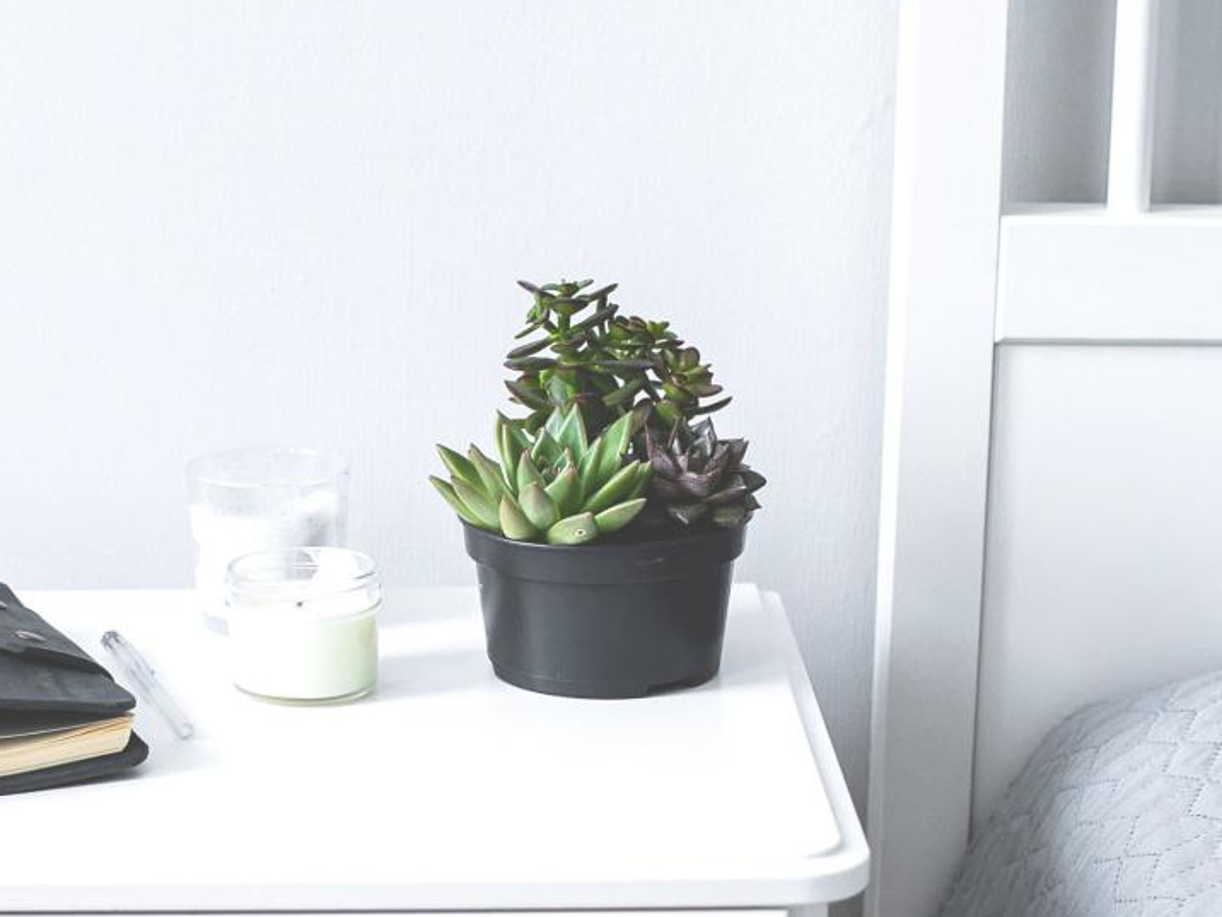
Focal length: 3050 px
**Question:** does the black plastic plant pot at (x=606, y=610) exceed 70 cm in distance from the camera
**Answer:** yes

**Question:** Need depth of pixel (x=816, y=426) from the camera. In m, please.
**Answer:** Estimated at 1.551 m.

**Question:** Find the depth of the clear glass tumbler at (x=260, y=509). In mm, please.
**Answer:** Its depth is about 1415 mm.

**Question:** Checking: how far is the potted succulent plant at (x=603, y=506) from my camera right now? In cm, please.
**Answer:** The depth is 132.4 cm.

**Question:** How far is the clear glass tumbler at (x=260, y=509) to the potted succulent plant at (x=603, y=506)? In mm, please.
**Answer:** I'd say 178 mm.

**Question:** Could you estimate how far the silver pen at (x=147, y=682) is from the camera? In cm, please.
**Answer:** It's about 134.9 cm away.

